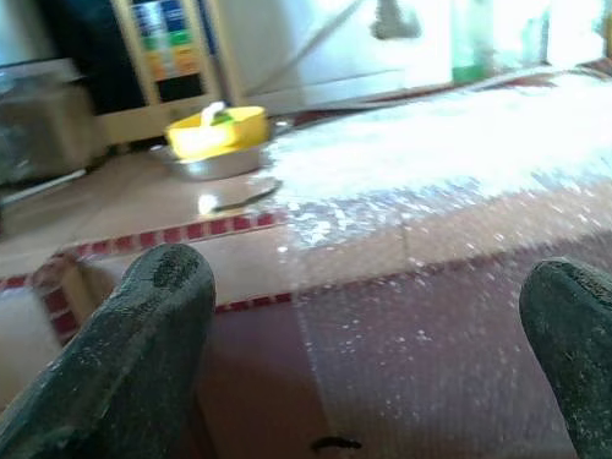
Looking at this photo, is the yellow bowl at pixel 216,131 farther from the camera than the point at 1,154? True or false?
False
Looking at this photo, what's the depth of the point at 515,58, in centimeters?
Around 86.5 cm
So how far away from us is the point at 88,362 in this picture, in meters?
Around 0.064 m
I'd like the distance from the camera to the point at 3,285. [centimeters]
Around 38.7 cm
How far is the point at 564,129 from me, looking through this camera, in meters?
Around 0.420 m
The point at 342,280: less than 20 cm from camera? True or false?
False
